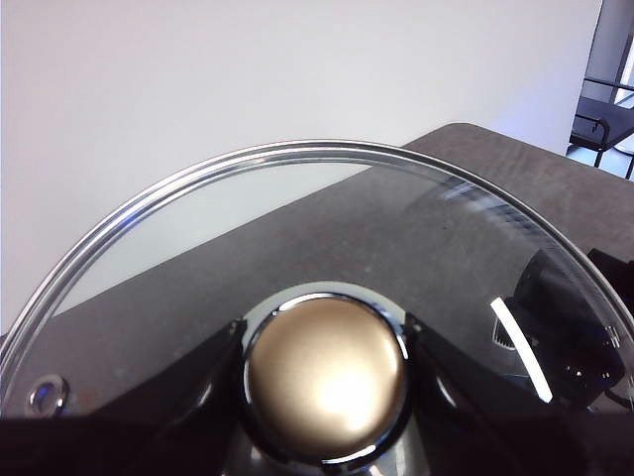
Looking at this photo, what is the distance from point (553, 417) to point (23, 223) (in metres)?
0.784

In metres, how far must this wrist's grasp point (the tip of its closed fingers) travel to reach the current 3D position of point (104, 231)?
0.096

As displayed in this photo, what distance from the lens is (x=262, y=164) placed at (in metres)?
0.198

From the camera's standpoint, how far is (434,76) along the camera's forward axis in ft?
3.432

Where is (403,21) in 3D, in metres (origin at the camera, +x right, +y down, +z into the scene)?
(0.160, -0.439, 0.913)

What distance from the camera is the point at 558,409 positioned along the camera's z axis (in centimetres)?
7.9

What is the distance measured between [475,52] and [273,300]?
1.140 metres

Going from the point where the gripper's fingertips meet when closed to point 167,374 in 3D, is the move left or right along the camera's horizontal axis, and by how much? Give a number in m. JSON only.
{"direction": "left", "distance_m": 0.033}

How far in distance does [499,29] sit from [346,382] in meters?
1.212

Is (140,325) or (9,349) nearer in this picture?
(9,349)

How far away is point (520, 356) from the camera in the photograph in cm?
26.2

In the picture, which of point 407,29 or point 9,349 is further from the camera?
point 407,29

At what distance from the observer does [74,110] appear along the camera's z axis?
643 millimetres

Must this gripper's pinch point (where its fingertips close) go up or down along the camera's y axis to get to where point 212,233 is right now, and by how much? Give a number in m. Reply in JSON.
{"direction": "up", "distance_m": 0.035}

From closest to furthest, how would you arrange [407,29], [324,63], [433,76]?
[324,63]
[407,29]
[433,76]

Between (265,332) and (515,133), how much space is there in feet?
4.718

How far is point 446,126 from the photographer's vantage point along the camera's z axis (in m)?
1.189

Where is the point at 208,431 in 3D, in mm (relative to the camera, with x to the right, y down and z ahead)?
(-24, 41, 95)

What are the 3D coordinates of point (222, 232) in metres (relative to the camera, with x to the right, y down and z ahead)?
(-0.161, -0.010, 0.712)

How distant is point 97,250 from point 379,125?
35.98 inches

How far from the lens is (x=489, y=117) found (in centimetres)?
125.6

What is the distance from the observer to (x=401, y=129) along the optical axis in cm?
107.0

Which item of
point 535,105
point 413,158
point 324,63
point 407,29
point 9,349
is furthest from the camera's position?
point 535,105

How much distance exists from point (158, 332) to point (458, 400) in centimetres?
58.1

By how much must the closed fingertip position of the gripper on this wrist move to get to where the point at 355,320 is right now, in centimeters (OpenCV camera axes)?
(0.8, -0.7, -2.2)

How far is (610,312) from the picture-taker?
7.21 inches

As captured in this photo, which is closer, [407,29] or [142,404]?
[142,404]
